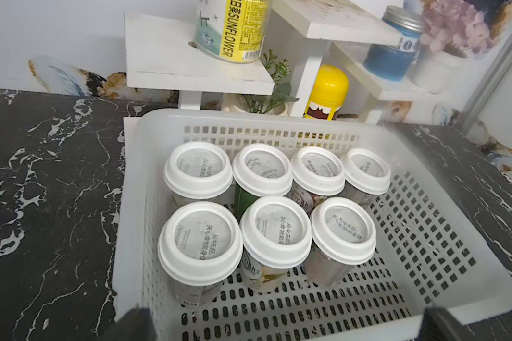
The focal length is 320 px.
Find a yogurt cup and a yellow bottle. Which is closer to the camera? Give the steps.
Yogurt cup: at (275, 220), depth: about 32.0 cm
Yellow bottle: at (330, 88), depth: about 49.1 cm
Compare the depths: 32.0 < 49.1
Answer: yogurt cup
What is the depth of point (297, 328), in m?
0.320
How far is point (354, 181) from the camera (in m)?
0.409
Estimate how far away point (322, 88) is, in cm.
48.9
